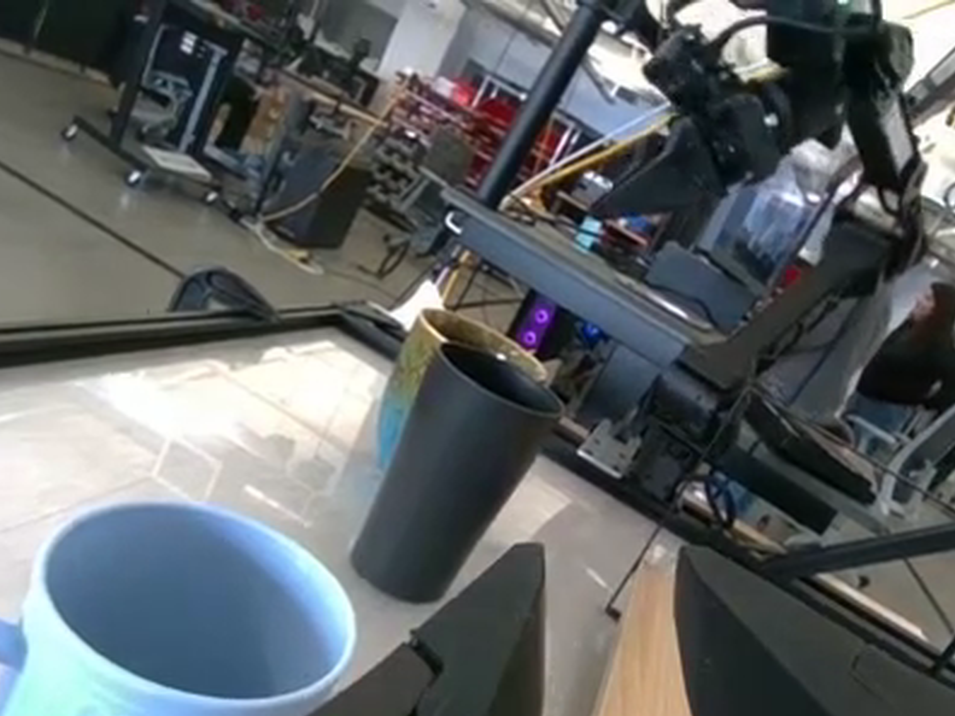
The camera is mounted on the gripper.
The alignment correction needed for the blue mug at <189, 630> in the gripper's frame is 10.6 cm to the left and 6.5 cm down.
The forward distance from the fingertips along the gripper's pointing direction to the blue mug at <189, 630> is 8.4 cm.
